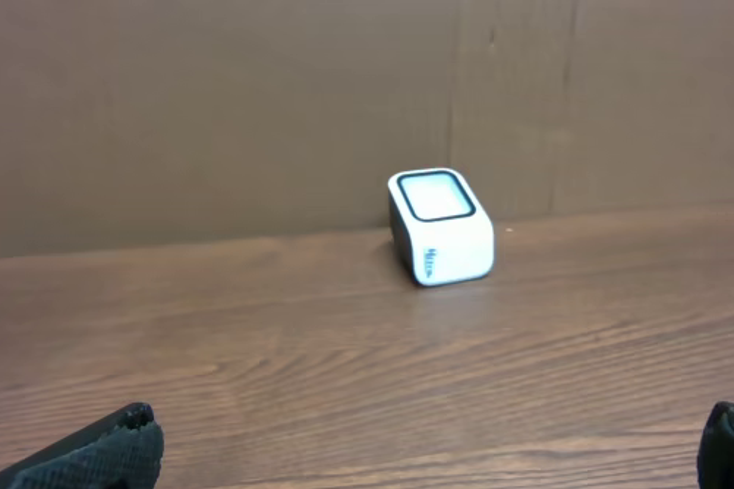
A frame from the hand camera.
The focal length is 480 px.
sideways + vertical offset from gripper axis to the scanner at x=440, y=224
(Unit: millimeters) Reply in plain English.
The alignment correction needed for the scanner at x=440, y=224 in the gripper's frame is 38 mm to the right and 102 mm down.
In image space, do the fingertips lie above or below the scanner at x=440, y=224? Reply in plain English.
In the image, the fingertips are below the scanner at x=440, y=224.
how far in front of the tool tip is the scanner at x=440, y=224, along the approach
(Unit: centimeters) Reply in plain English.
For the fingertips to be even with the scanner at x=440, y=224, the arm must advance 37.6 cm.
